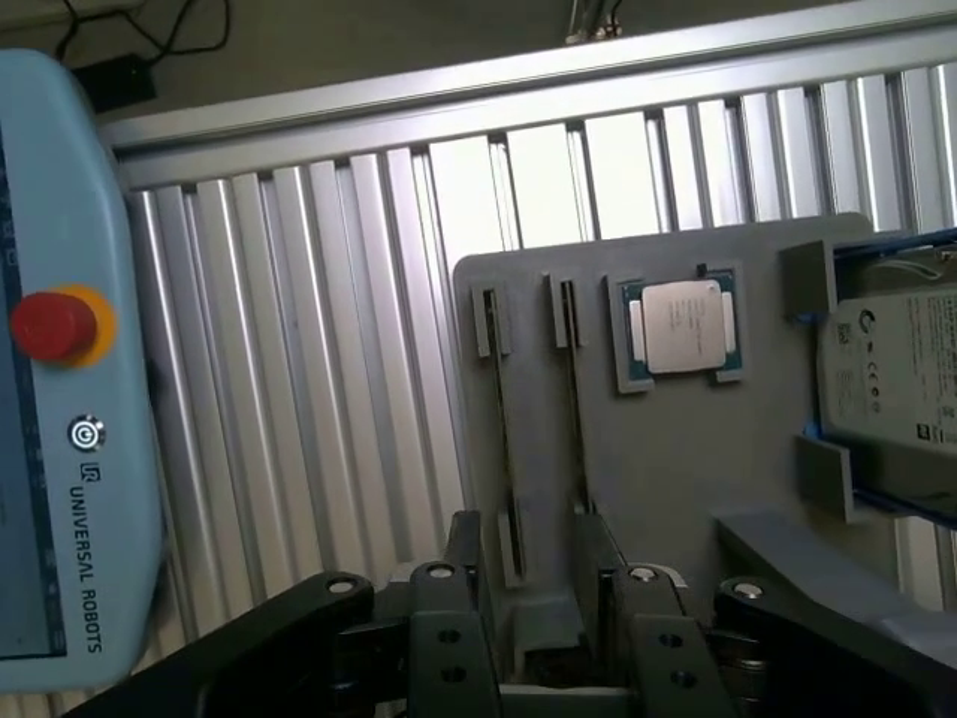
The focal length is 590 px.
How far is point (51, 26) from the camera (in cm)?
113.6
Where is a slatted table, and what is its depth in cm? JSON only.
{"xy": [301, 376], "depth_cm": 30.8}
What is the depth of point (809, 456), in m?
0.283
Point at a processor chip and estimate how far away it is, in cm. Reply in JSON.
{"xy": [681, 328], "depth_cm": 27.8}
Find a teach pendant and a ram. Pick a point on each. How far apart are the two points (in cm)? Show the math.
Teach pendant: pixel (60, 376), depth ≈ 26.5 cm
Ram: pixel (579, 406), depth ≈ 28.9 cm
Difference in the image plane ≈ 24.0 cm
Depth difference = 28.9 − 26.5 = 2.4 cm
Total distance = √(difference in the image plane² + depth difference²) = √(24.0² + 2.4²) = 24.1 cm
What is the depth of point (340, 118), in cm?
30.5
